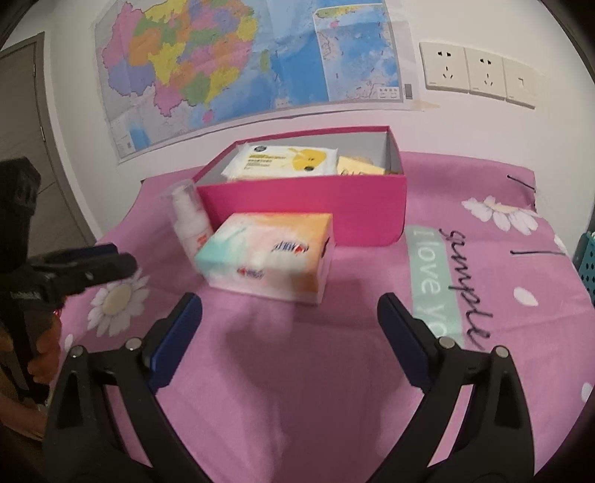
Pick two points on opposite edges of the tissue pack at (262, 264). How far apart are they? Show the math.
Real size ≈ 9.0 cm
Edges: (258, 295), (269, 213)
Size in pixels = √((269 - 258)² + (295 - 213)²) = 83 px
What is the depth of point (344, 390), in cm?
13.6
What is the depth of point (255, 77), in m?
0.369
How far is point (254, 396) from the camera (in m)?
0.143
